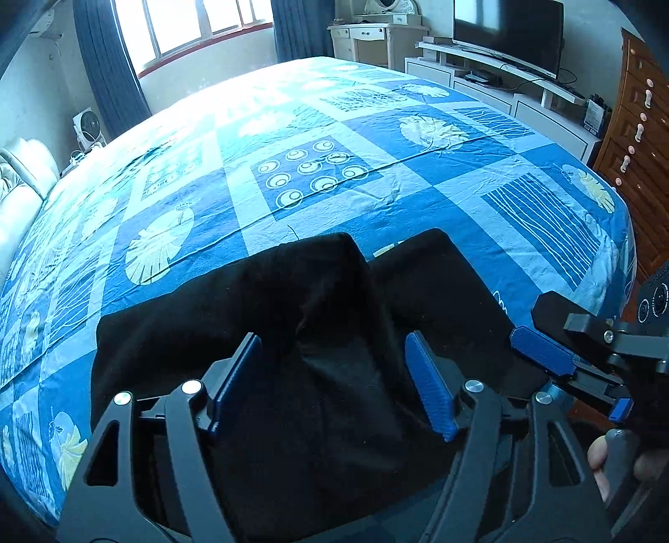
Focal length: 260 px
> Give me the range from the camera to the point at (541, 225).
9.0 inches.
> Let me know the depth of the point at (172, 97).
75.3 inches.
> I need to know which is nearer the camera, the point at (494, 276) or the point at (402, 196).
The point at (494, 276).
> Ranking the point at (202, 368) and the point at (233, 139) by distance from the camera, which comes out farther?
The point at (233, 139).
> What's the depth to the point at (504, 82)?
40.3 inches.
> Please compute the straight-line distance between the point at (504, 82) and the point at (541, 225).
63.9 inches.
